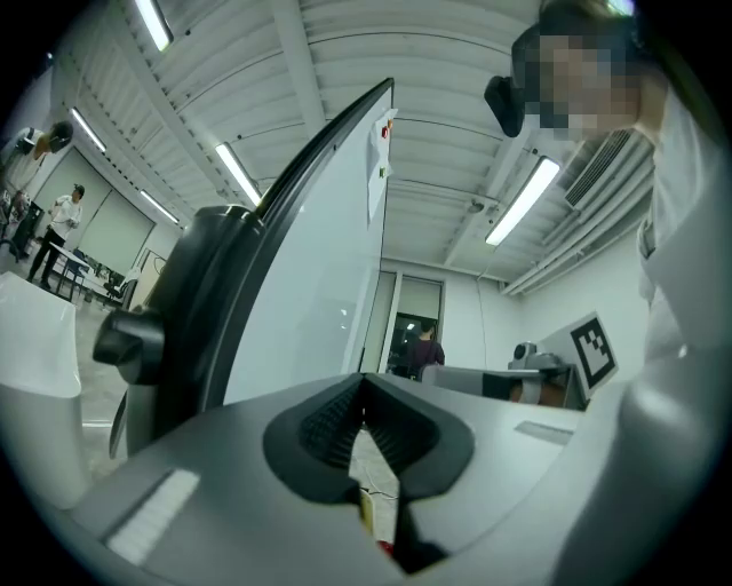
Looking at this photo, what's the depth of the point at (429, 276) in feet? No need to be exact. 9 ft
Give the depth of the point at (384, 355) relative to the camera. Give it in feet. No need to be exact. 8 ft
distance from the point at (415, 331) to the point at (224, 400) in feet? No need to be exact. 9 ft
